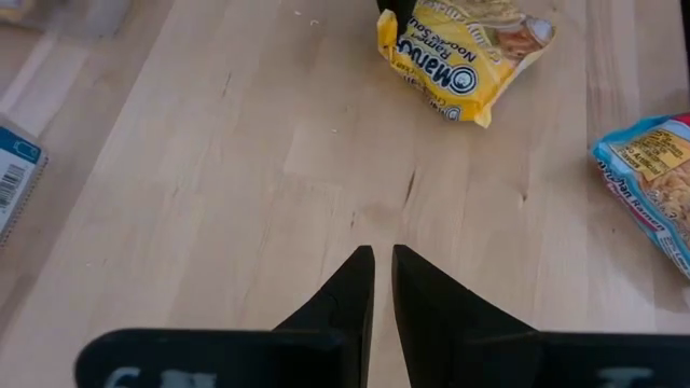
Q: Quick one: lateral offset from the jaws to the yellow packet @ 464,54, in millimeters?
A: right: 80 mm
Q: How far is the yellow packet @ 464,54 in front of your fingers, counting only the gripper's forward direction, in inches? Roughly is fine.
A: 8 in
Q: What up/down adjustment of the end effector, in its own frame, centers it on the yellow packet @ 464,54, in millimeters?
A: up: 68 mm
